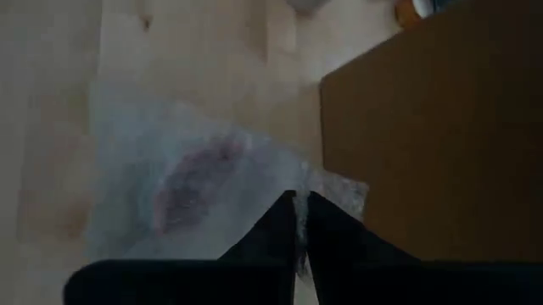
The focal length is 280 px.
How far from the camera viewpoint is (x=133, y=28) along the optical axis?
27.3 centimetres

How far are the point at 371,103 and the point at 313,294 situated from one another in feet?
0.751

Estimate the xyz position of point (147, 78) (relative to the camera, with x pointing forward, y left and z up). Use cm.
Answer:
(27.2, 12.4, 7.5)

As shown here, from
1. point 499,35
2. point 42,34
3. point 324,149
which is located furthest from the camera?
point 324,149

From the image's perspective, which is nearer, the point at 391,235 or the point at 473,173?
the point at 473,173

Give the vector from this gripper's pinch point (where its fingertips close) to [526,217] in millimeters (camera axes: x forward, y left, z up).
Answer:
(63, -150, -22)

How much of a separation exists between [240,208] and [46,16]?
0.250 m

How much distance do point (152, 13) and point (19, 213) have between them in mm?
219

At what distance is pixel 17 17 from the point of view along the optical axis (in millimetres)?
227

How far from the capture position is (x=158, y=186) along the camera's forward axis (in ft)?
0.849

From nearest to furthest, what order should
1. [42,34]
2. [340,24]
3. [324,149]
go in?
[42,34] < [324,149] < [340,24]

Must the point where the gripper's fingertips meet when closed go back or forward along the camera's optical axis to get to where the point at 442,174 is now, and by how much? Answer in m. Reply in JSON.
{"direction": "forward", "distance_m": 0.108}

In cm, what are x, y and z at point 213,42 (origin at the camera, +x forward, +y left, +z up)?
(31.5, 6.8, 12.8)

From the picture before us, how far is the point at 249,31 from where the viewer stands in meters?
0.343

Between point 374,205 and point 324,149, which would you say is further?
point 324,149

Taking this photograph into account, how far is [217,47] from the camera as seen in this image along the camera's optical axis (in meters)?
0.317

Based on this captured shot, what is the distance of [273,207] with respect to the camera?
0.278 ft

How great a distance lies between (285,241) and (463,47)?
22.5cm

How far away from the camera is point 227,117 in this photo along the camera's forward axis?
0.308 metres

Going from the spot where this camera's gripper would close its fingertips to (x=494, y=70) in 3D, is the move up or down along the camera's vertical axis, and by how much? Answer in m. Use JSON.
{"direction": "up", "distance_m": 0.076}

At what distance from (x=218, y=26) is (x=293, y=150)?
17.3 cm

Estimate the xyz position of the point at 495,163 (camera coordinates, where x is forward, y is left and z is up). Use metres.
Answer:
(0.187, -0.154, -0.007)

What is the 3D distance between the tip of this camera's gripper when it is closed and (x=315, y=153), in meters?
0.258

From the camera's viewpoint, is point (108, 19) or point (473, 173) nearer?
point (473, 173)

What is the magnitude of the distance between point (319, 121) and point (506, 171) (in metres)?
0.222

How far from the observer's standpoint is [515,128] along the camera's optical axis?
17.8 cm

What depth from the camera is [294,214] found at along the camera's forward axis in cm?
8.3
